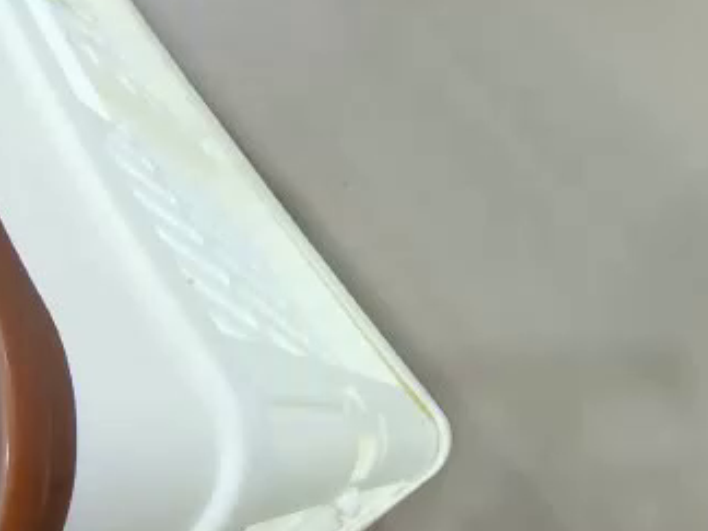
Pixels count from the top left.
Give the depth of the spot at pixel (486,42) relative to the camera.
A) 0.269 m
B) 0.164 m

A

Give the depth of the spot at pixel (254,219) relative to the camera.
A) 0.148 m
B) 0.049 m
C) 0.258 m
D) 0.085 m

C

Give the depth of the spot at pixel (293,202) relative to the camera.
A) 0.276 m
B) 0.470 m

A

Give the depth of the spot at pixel (591,189) relative to the camera.
A) 0.249 m
B) 0.122 m
C) 0.508 m

A

Give the depth of the spot at pixel (540,291) relative to the camera.
A) 0.038 m
B) 0.247 m
C) 0.133 m
D) 0.071 m

B

Give the depth of the spot at pixel (512,320) relative to the camera.
A) 0.406 m
B) 0.247 m
C) 0.151 m

B

